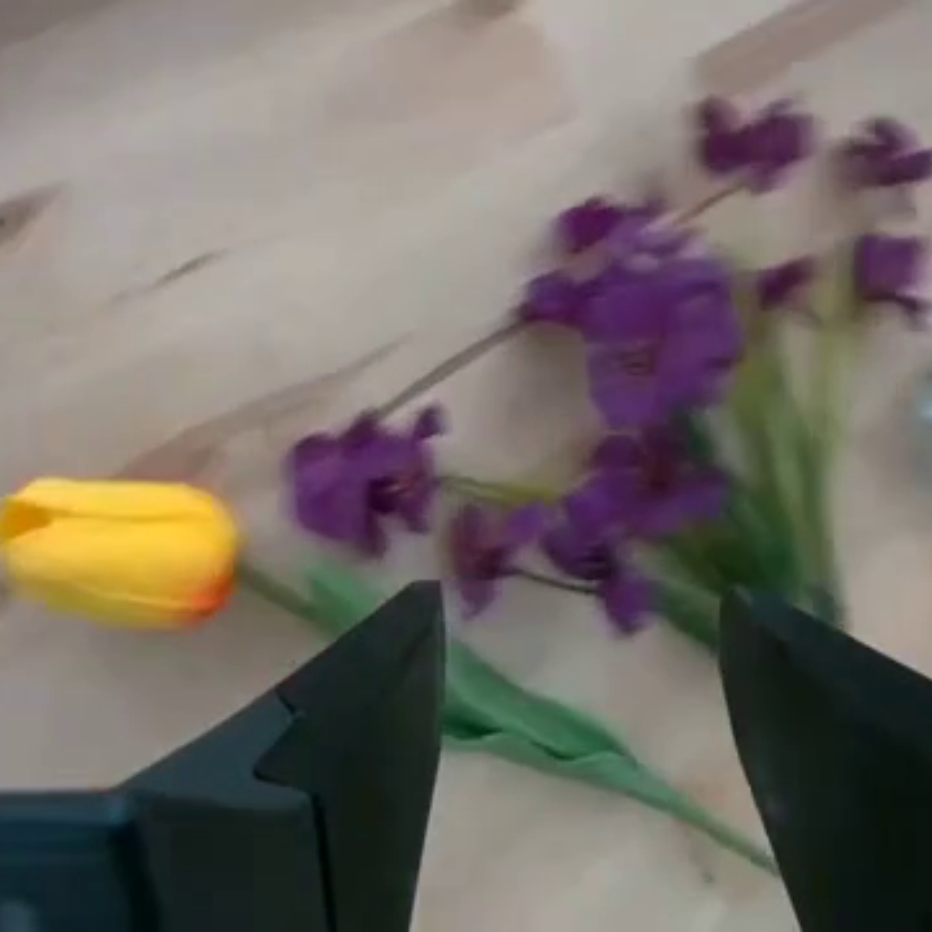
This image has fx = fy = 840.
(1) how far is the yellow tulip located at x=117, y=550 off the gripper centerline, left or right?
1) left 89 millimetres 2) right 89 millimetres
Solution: 1) left 89 millimetres
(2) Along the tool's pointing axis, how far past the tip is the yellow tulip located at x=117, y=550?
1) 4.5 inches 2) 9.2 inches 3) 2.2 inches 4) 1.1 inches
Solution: 3) 2.2 inches
